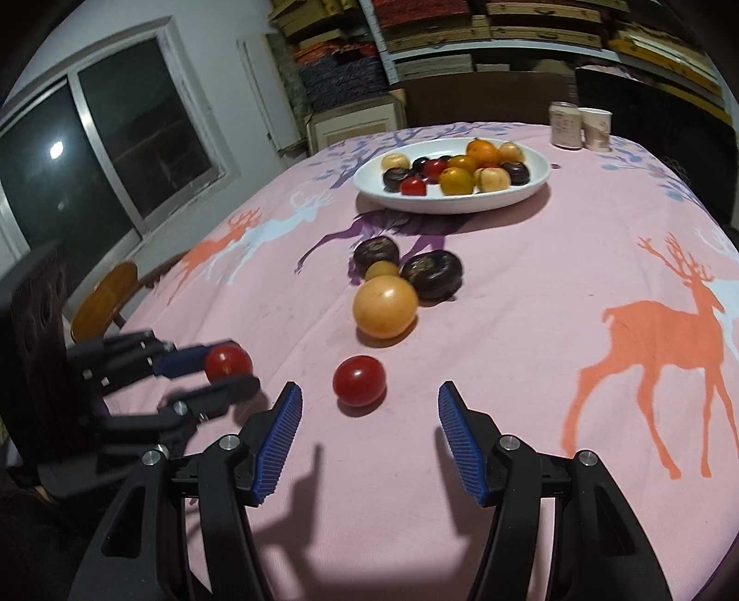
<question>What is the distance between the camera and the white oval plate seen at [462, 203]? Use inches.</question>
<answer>9.4 inches</answer>
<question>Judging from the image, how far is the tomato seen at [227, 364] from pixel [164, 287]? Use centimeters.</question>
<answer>33.6 centimeters</answer>
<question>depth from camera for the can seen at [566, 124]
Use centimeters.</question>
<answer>33.6 centimeters</answer>
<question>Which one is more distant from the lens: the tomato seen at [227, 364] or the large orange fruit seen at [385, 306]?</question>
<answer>the large orange fruit</answer>
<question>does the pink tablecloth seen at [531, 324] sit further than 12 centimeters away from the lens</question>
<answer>yes</answer>
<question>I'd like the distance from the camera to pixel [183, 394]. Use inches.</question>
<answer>4.7 inches</answer>
